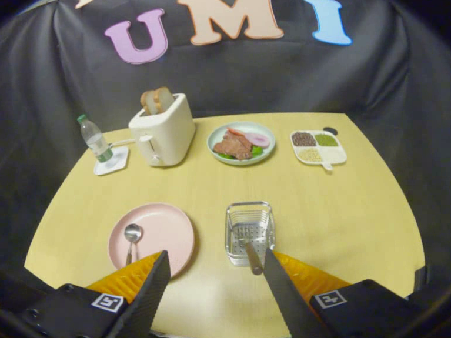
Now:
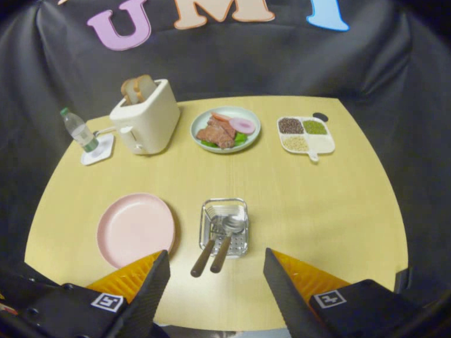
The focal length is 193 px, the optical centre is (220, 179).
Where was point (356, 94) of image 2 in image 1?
[362, 108]
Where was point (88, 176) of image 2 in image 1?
[101, 185]
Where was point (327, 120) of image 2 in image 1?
[337, 133]
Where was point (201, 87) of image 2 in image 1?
[215, 104]
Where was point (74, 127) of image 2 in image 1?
[90, 135]
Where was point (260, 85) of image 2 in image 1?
[271, 102]
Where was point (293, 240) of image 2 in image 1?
[313, 247]
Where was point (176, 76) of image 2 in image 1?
[191, 93]
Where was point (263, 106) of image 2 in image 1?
[275, 121]
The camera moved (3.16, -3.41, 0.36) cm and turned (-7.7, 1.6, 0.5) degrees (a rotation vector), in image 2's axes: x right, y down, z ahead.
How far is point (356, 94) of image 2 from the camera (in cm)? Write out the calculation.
In image 1: (362, 108)
Lens distortion: too large to triangulate
Depth by eye ≈ 58.1 cm
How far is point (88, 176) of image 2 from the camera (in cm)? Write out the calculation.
In image 1: (101, 185)
Lens distortion: too large to triangulate
Depth by eye ≈ 55.5 cm
